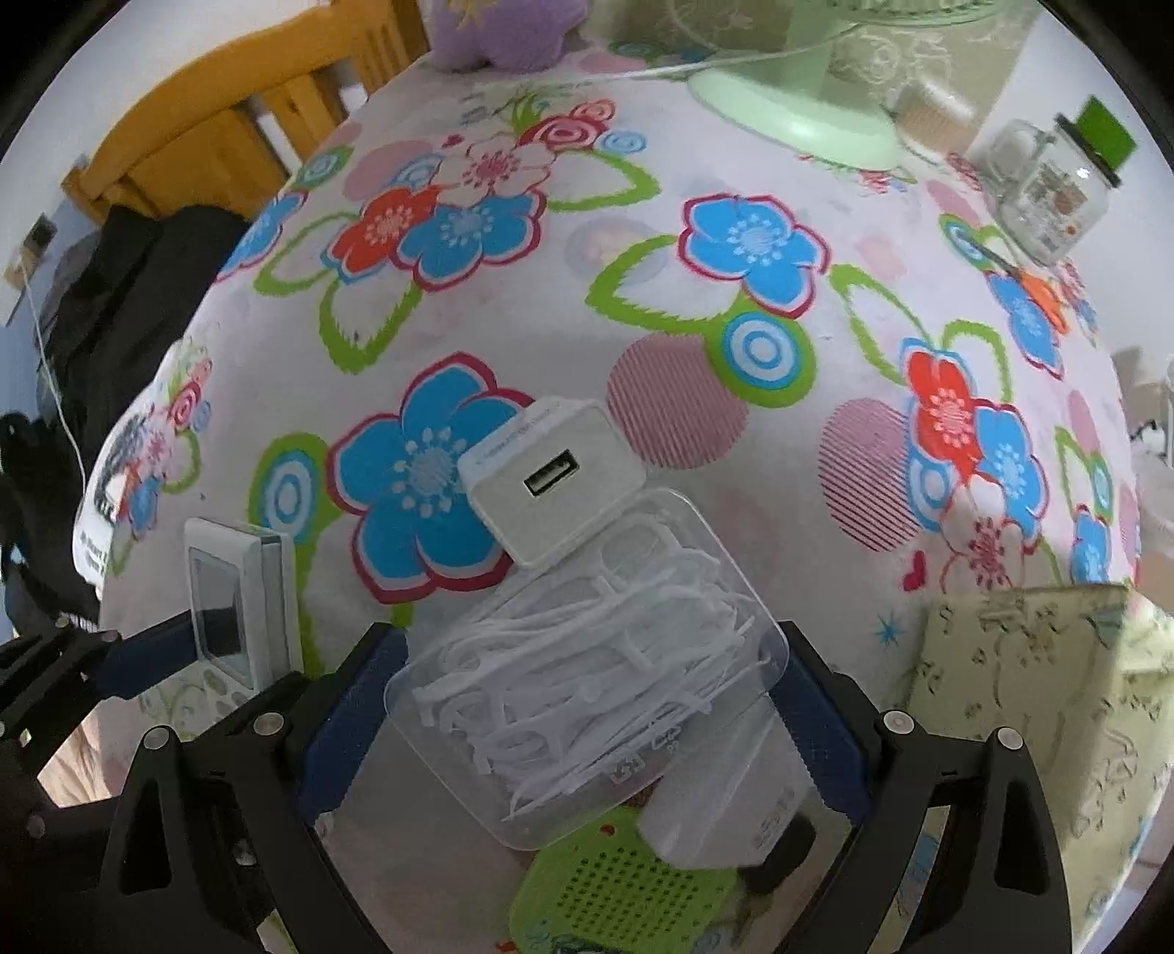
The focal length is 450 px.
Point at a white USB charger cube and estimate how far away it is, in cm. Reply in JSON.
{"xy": [552, 475], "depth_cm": 10.6}
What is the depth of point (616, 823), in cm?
12.3
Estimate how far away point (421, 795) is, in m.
0.13
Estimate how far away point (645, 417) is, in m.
0.16
